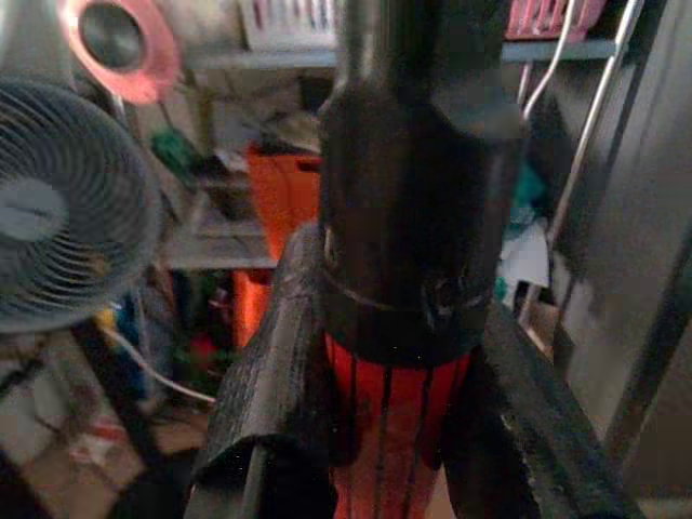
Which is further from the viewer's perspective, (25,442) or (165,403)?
(165,403)

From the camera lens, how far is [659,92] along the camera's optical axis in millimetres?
615

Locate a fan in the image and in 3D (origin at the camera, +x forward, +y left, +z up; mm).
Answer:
(61, 217), at (445, 294, 41)

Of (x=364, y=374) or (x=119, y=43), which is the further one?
(x=119, y=43)

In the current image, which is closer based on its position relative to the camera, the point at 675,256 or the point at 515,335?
the point at 515,335

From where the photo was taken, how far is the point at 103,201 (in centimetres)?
45.7

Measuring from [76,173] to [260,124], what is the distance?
1.431 ft

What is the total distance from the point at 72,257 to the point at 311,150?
0.41 m

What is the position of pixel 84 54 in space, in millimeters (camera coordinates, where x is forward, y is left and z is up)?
(586, 355, 272)

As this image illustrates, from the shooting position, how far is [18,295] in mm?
428

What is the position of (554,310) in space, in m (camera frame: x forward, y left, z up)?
(0.885, -0.412, -0.107)

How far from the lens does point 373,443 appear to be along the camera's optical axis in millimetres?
67

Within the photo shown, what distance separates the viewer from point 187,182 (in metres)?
0.84

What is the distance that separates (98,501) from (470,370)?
3.529 ft

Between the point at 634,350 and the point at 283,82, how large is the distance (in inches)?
32.92

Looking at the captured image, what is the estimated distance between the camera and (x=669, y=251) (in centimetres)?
60.9

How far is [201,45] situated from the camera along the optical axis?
2.105ft

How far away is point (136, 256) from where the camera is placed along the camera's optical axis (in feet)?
1.55
